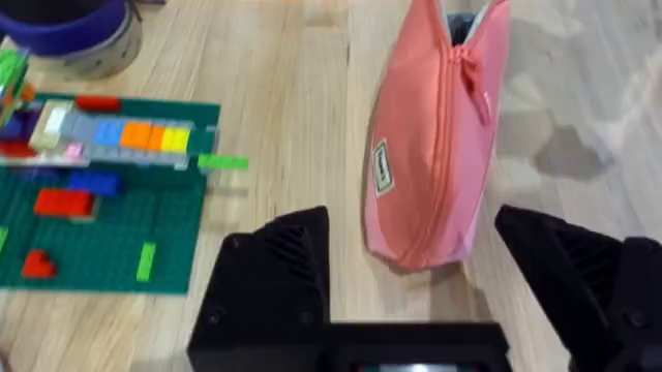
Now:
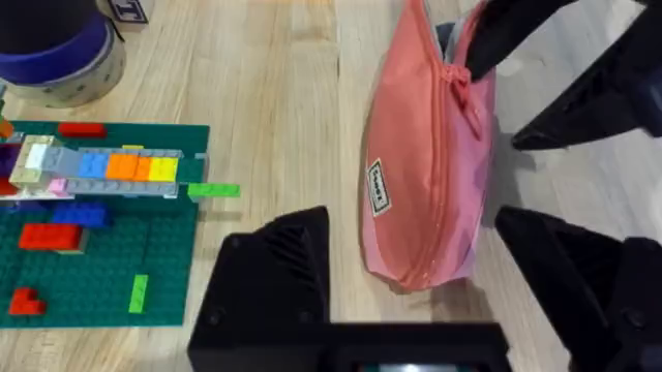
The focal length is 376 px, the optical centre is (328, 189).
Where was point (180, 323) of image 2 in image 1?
[185, 293]
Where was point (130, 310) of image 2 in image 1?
[138, 277]
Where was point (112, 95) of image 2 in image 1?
[127, 72]
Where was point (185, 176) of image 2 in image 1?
[196, 147]
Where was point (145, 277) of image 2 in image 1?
[153, 246]
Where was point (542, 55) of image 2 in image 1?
[549, 49]
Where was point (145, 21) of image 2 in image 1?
[162, 2]
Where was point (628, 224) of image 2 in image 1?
[628, 219]
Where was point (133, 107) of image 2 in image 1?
[148, 85]
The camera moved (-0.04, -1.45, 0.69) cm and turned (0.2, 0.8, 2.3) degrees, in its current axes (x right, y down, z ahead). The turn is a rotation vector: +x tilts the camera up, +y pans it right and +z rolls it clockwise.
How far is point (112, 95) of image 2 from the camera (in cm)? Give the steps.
In image 1: (127, 72)
Lens distortion: small
Without the rotation = (127, 72) rotated by (-0.2, -0.8, -2.3) degrees = (116, 81)
Parallax in y = 81 - 95 = -14 px
Pixels from centre = 81 - 189 = -108 px
Depth = (focal length * move down - pixels from centre * move ahead) / parallax = (376 * (-1.45) - (-108) * 0.69) / (-14) = (-545.2 - (-74.52)) / (-14) = -470.68 / (-14) = 33.6 cm
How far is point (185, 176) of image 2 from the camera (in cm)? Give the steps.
In image 1: (196, 147)
Lens distortion: small
Without the rotation = (196, 147) rotated by (-0.2, -0.8, -2.3) degrees = (189, 154)
Parallax in y = 154 - 176 = -22 px
Pixels from centre = 154 - 189 = -35 px
Depth = (focal length * move down - pixels from centre * move ahead) / parallax = (376 * (-1.45) - (-35) * 0.69) / (-22) = (-545.2 - (-24.15)) / (-22) = -521.05 / (-22) = 23.7 cm
